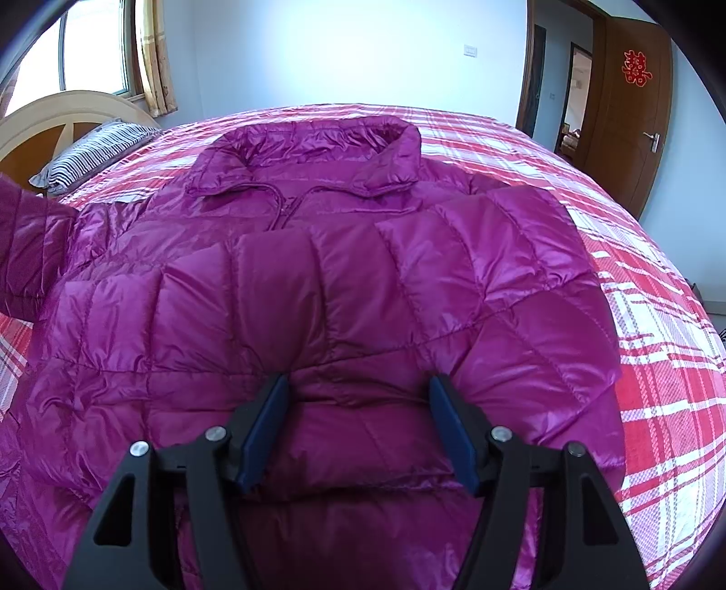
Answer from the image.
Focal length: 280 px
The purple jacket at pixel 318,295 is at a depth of 13 centimetres.
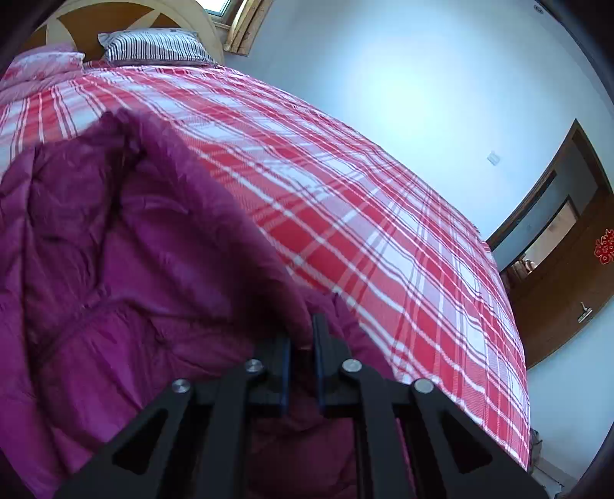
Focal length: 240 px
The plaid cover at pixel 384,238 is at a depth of 29 centimetres.
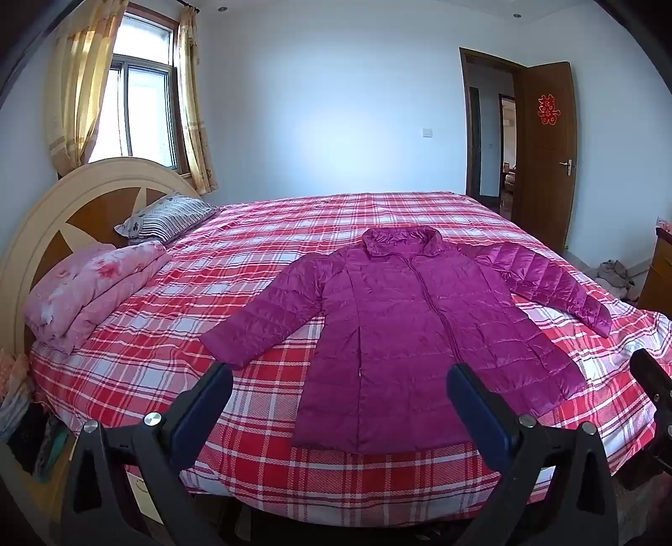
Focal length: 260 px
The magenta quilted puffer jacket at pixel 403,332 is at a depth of 42 centimetres.
